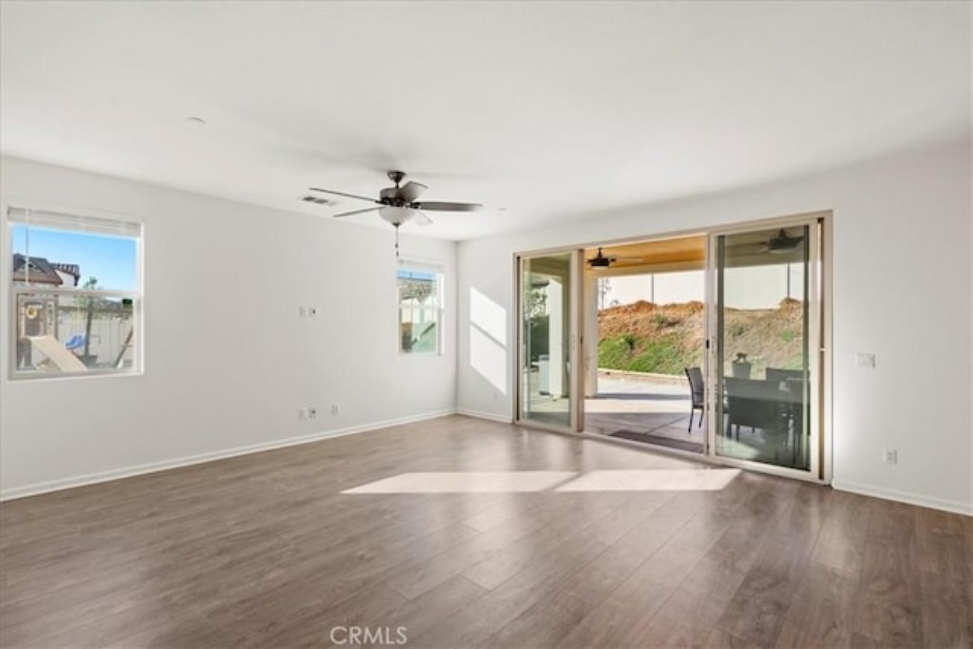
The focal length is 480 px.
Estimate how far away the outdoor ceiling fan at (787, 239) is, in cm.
436.7
